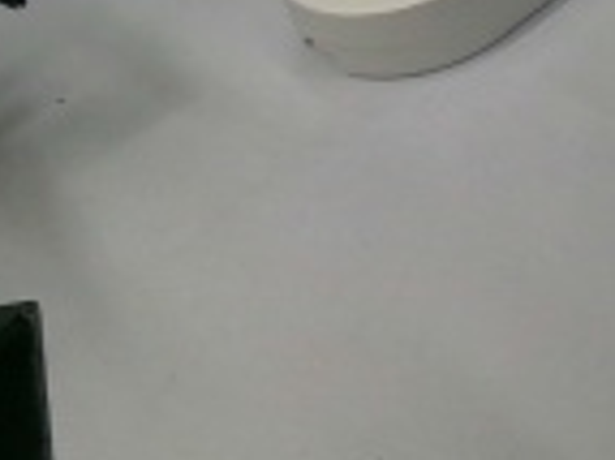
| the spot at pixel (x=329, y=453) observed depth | 24.8 cm |
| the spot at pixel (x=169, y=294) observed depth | 30.7 cm |
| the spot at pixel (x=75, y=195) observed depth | 35.9 cm |
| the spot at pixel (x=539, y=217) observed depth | 27.2 cm |
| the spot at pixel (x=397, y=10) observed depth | 31.0 cm |
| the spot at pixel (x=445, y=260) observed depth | 27.5 cm |
